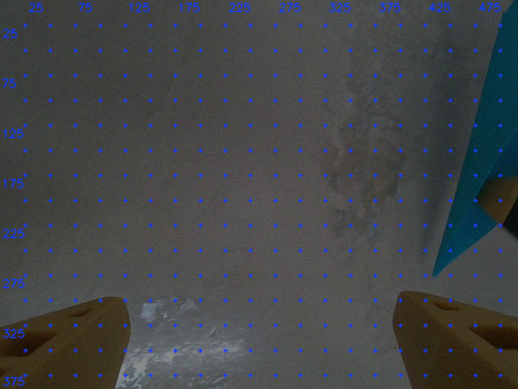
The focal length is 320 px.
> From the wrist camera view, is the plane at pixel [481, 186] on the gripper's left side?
Nope
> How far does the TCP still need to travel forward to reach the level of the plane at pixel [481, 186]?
13.2 cm in the pointing direction.
